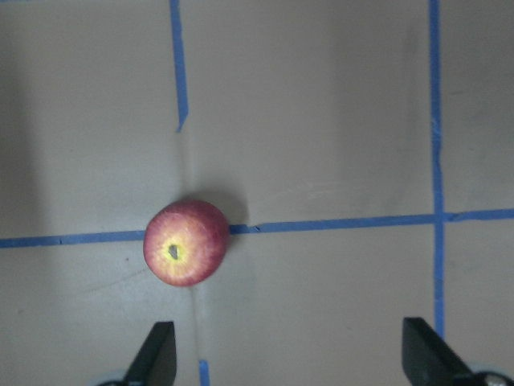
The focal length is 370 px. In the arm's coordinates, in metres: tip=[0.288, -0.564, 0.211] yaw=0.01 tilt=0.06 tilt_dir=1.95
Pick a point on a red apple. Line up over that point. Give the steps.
Red apple: pixel (188, 235)
Where the gripper would land: (276, 238)
Offset right in the image: about -0.075 m
Offset up in the image: about 0.016 m
Image right, in the arm's axes = (cos(yaw), sin(yaw)) = (cos(0.01), sin(0.01)) = (1.000, 0.010)
Image up, in the arm's axes = (-sin(yaw), cos(yaw)) = (-0.010, 1.000)
Move = offset right * image right + offset up * image up = -0.075 * (1.000, 0.010) + 0.016 * (-0.010, 1.000) = (-0.075, 0.015) m
Target = tip + move = (0.288, -0.564) + (-0.075, 0.015) = (0.213, -0.549) m
Distance to move = sqrt((-0.075)^2 + 0.015^2) = 0.076 m
Already lined up (within 0.02 m)? 0.076 >= 0.02, so no
